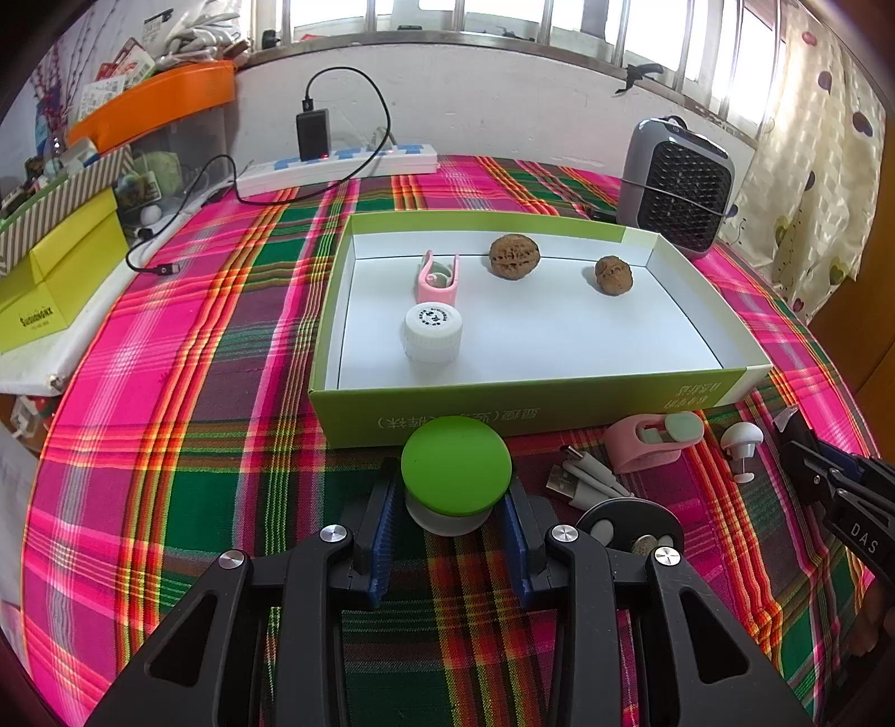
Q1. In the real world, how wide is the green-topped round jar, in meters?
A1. That'd be about 0.032m.

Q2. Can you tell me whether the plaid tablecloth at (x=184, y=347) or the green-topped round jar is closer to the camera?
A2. That would be the green-topped round jar.

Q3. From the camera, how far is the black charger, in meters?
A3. Around 0.312m.

